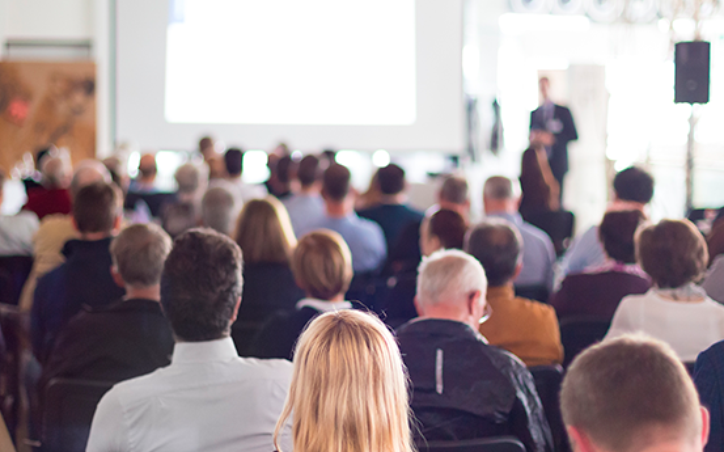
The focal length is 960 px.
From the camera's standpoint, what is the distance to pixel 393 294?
155 inches

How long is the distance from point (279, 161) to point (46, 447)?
412cm

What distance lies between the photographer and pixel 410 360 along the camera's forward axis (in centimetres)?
247

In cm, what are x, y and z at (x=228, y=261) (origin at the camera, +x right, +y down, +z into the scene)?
(-32, 9, 232)

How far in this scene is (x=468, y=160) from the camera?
1234 cm

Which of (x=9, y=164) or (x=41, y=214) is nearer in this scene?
(x=41, y=214)

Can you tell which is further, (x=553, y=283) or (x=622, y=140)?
(x=622, y=140)

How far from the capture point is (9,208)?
846cm

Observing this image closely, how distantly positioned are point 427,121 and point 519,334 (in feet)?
22.0

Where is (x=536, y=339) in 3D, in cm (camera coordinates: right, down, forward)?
(58, 38, 320)

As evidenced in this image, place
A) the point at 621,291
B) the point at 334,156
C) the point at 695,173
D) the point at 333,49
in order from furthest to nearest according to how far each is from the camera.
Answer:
the point at 695,173
the point at 333,49
the point at 334,156
the point at 621,291

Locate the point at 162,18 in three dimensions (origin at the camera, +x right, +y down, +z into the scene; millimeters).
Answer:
(-1846, -1918, 8869)

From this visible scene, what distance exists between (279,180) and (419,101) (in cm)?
334

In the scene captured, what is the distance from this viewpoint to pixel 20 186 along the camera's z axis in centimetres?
878

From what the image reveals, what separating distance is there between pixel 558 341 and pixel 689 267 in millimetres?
495

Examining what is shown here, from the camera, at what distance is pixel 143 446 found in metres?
2.05

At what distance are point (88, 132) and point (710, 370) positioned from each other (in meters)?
9.12

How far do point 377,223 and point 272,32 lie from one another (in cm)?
397

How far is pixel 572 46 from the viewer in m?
13.6

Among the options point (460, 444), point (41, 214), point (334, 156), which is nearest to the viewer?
point (460, 444)

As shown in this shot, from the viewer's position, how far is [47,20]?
13418 mm

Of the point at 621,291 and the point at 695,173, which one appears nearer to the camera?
the point at 621,291

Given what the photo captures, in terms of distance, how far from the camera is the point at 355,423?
1.51 m
